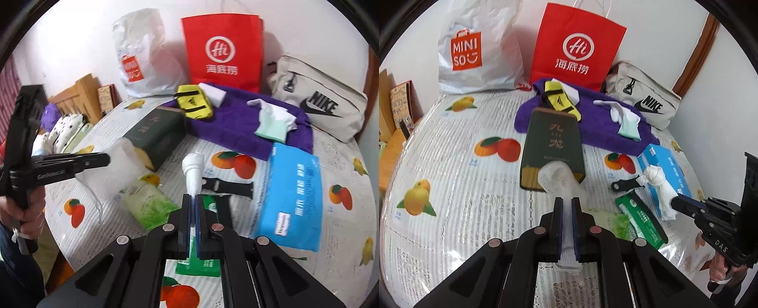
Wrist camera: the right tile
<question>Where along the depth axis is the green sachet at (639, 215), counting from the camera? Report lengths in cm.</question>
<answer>22.4 cm</answer>
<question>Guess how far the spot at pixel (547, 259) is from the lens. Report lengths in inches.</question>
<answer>2.6 in</answer>
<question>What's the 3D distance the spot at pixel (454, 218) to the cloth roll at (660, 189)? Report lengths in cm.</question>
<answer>28.1 cm</answer>
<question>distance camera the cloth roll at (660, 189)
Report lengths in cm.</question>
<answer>16.6 cm</answer>
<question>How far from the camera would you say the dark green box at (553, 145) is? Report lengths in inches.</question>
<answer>7.2 in</answer>
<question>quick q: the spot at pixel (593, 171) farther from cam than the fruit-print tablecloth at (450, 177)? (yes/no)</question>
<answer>Yes</answer>
